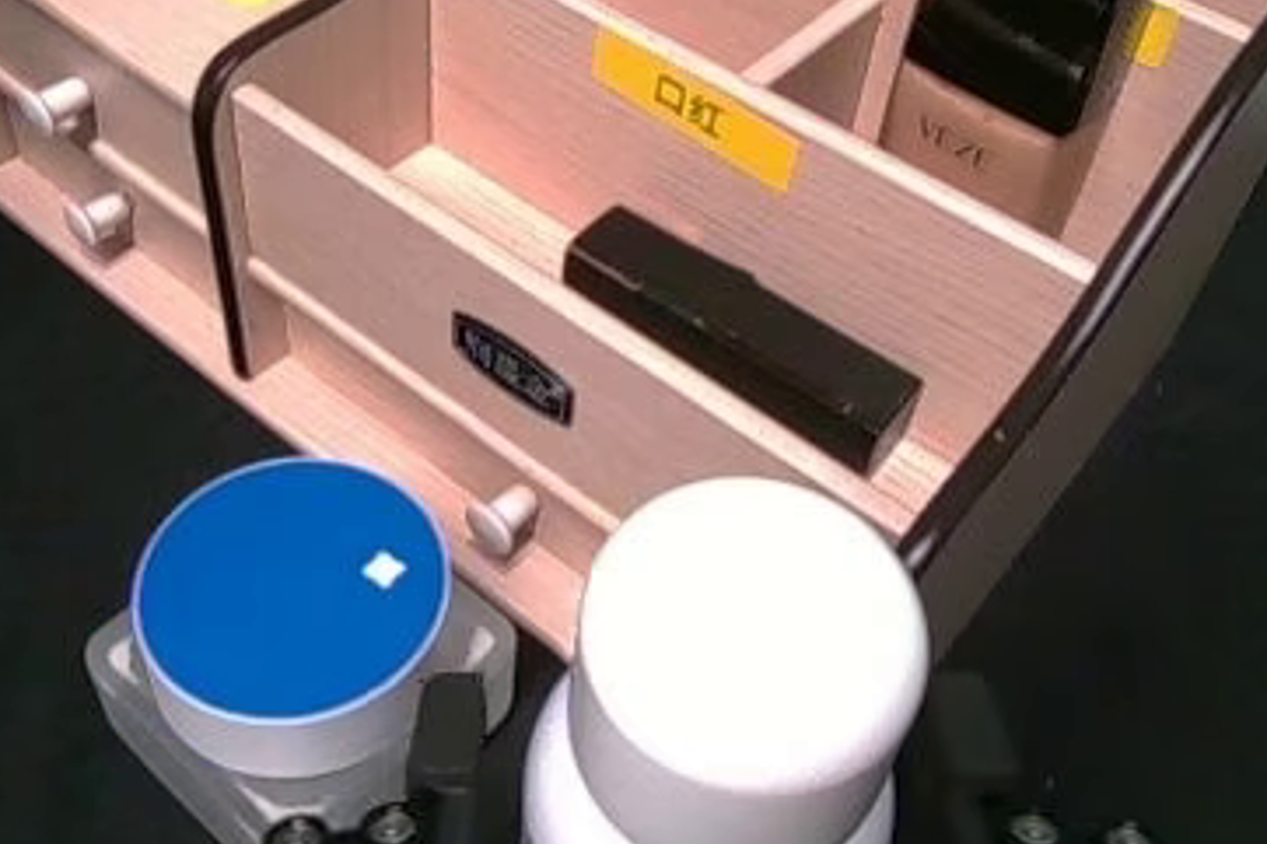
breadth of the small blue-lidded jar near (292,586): 2.0 in
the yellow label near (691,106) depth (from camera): 10.8 in
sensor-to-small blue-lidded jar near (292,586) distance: 9.3 in
